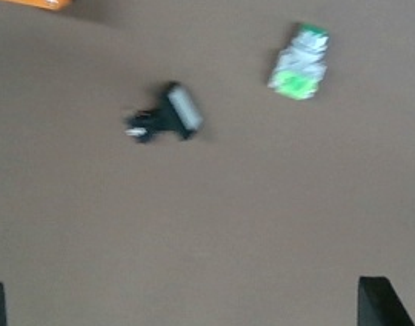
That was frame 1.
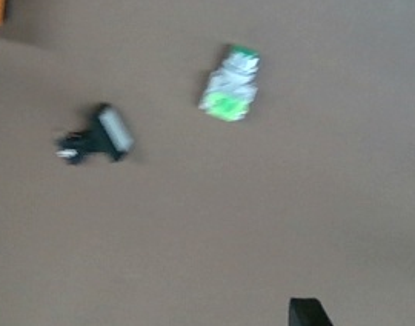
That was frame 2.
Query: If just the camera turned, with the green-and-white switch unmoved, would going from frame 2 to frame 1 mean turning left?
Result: Yes
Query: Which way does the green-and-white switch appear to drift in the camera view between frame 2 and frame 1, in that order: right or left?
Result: Right
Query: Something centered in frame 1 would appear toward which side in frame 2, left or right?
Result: Left
